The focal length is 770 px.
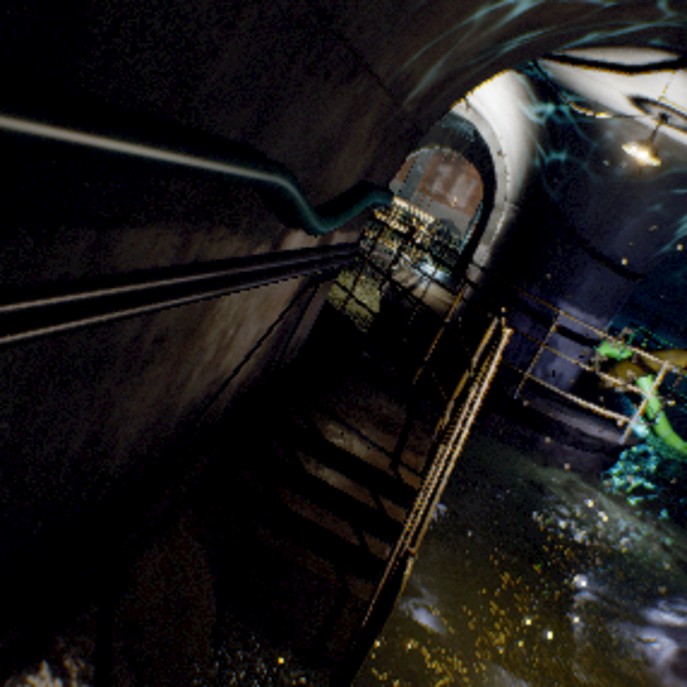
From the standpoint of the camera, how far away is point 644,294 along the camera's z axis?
1898 cm

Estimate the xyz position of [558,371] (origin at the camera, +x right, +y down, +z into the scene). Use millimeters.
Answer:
(3340, 418, 11698)

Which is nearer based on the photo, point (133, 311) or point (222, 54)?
point (222, 54)

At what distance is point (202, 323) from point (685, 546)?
8860mm

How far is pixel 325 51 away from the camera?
2990 mm

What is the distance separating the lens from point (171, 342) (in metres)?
3.47

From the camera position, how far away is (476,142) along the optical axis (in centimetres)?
2381

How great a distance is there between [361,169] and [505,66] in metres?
1.77

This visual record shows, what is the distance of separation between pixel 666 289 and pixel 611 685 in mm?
14831

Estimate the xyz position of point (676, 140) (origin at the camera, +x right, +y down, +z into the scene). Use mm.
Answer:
(4158, -2544, 9170)

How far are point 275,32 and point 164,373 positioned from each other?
1710 millimetres

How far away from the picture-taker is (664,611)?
7.44 m

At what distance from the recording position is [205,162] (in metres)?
2.31

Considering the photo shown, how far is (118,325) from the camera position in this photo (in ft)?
9.21

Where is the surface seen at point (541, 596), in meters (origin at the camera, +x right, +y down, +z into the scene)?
(1.85, 2.35, 7.14)

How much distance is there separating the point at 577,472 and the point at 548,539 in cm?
254

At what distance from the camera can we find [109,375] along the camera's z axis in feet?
9.83

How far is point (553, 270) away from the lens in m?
11.2

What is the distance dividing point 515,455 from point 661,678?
443 cm
